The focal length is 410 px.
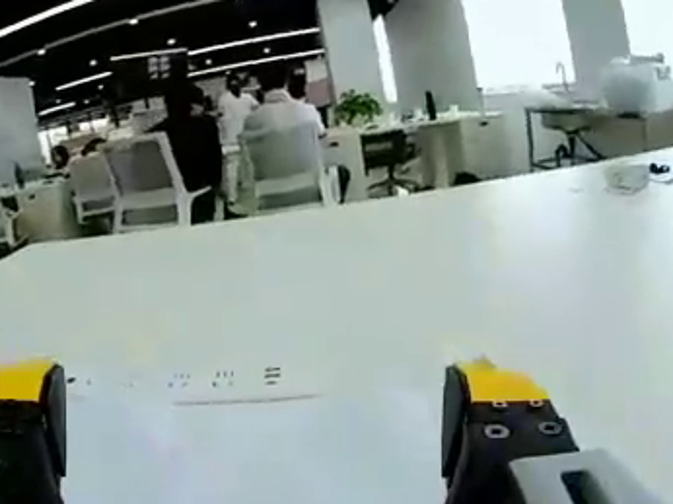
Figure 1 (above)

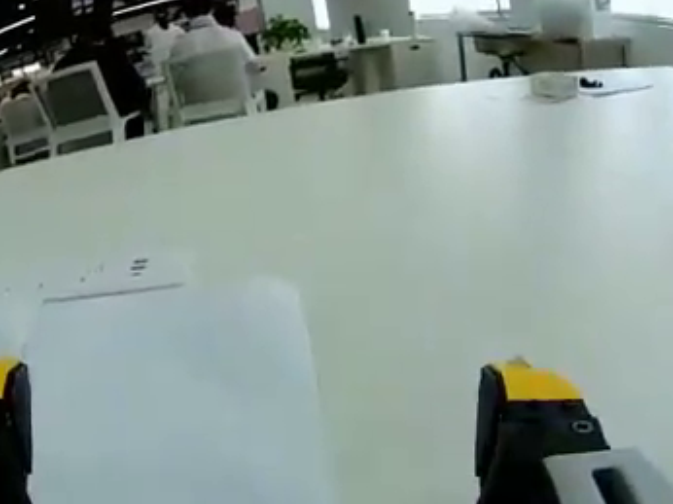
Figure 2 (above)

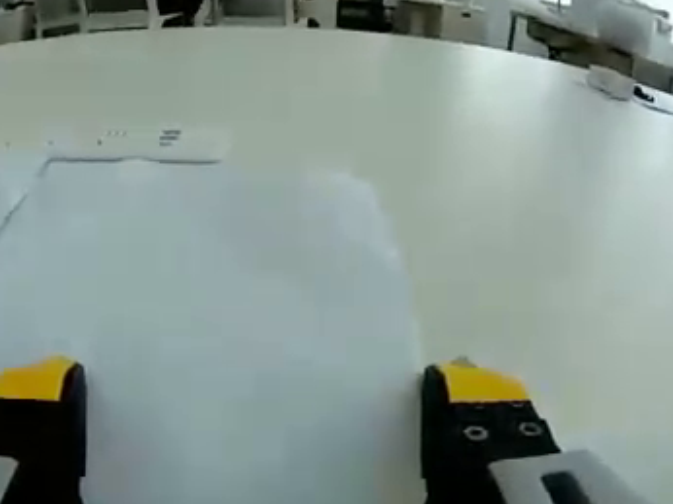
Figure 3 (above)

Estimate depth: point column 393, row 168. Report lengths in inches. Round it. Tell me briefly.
Roughly 10 inches.
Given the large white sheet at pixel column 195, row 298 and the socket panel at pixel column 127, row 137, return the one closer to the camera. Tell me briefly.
I'd say the large white sheet.
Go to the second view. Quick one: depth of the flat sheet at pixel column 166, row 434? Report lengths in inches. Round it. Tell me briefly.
Roughly 7 inches from the viewpoint.
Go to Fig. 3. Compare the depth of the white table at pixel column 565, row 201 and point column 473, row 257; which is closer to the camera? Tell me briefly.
That's point column 473, row 257.
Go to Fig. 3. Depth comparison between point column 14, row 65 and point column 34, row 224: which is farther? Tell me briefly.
Point column 14, row 65.
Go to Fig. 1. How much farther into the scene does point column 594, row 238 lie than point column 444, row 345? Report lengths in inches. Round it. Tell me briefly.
by 6 inches
